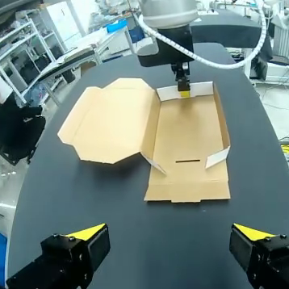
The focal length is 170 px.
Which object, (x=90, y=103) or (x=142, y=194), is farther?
(x=90, y=103)

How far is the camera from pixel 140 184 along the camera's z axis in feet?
1.009

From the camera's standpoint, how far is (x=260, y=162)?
25.5 cm

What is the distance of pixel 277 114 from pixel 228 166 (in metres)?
1.379

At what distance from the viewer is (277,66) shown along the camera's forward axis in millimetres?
1142

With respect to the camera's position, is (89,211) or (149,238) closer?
(149,238)

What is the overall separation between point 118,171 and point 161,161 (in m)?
0.092

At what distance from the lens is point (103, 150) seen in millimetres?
296

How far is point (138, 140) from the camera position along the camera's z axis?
313 millimetres

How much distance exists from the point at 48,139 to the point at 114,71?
1.255 ft

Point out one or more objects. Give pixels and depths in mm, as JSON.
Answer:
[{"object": "box", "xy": [187, 136], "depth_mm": 344}]

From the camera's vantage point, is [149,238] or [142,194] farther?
[142,194]

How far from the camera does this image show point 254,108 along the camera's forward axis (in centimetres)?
33.6

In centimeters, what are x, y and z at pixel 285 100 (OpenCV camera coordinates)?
(135.7, -50.9, 122.5)

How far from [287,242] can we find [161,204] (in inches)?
9.07

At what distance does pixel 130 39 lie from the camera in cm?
204.2

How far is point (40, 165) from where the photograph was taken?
1.505ft

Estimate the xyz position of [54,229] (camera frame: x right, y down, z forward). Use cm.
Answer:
(-20.9, 17.7, 30.6)
